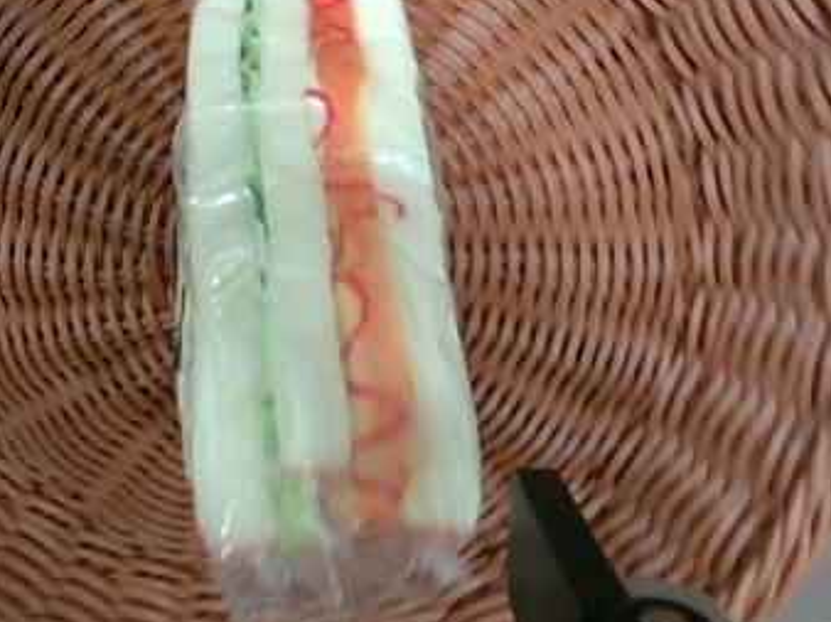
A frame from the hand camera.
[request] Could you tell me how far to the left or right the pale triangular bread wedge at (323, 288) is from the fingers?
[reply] That's 0.015 m right.
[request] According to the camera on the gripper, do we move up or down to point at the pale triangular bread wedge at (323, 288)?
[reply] Shift up.
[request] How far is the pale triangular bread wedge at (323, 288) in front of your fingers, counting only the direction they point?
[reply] About 0.012 m.
